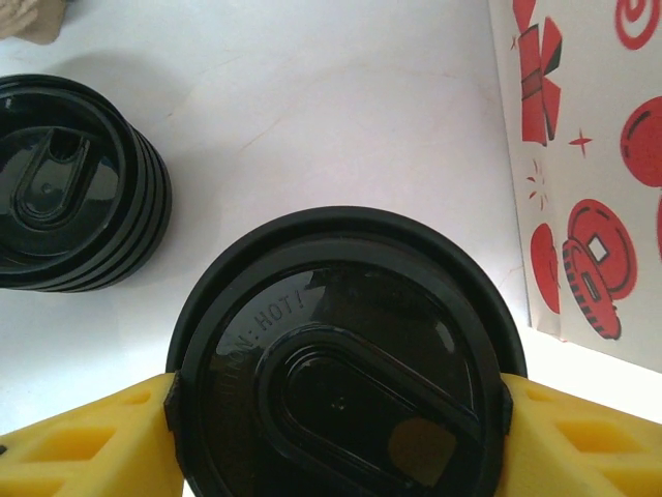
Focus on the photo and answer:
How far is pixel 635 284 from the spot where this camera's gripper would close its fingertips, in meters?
0.098

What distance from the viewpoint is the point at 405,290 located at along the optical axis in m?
0.089

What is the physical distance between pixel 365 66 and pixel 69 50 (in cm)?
16.4

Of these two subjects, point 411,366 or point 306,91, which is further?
point 306,91

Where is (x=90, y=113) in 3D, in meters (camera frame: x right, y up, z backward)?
(-0.102, 0.057, -0.171)

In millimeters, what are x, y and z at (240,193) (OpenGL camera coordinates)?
(-48, 29, -216)

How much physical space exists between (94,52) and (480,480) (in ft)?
0.870

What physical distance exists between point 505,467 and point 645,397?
17.3 cm

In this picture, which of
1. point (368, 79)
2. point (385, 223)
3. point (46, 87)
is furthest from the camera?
point (368, 79)

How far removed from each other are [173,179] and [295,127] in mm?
71

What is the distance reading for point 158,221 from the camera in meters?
0.194

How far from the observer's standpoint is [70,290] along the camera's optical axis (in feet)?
0.588

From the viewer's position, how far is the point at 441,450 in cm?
8.5

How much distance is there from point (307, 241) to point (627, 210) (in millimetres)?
97

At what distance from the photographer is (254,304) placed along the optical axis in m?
0.091

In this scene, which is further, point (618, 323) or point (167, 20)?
point (167, 20)

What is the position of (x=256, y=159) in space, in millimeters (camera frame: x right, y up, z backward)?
(-40, 47, -216)

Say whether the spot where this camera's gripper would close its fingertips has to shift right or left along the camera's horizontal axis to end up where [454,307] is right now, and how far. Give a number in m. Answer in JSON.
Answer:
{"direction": "right", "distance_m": 0.025}

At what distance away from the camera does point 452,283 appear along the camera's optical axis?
0.098 meters

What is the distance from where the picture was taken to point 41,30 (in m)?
0.208

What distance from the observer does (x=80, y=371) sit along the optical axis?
0.707 ft

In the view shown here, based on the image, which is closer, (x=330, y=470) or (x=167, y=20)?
(x=330, y=470)

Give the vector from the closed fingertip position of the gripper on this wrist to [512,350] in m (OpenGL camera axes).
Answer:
(0.041, 0.011, -0.001)

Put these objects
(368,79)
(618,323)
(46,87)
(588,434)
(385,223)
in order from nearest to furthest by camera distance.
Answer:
(588,434) → (385,223) → (618,323) → (46,87) → (368,79)

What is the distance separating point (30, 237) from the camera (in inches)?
6.86

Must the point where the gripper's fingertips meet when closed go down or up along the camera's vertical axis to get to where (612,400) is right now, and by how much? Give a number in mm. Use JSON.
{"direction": "down", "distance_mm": 42}

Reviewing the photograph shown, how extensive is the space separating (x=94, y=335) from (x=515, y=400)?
21.4 centimetres
